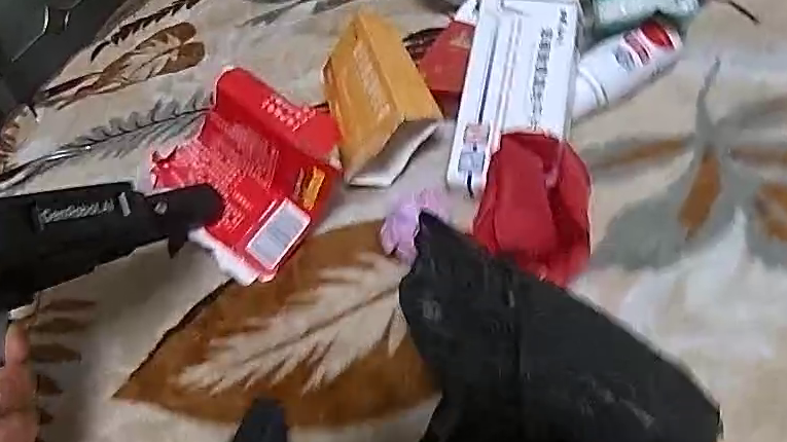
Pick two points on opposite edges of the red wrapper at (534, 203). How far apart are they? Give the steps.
Actual size: about 4.1 cm
Edge pixels: (486, 188), (590, 222)
Size in the image = sqrt((590 - 486)^2 + (222 - 188)^2) = 109 px
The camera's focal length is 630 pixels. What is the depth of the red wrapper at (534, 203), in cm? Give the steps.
Depth = focal length * actual size / size in the image = 630 * 4.1 / 109 = 23.7 cm
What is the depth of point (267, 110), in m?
0.280
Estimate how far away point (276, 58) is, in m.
0.428
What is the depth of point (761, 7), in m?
0.335
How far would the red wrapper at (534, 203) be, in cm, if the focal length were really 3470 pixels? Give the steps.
Depth = focal length * actual size / size in the image = 3470 * 4.1 / 109 = 130.5 cm
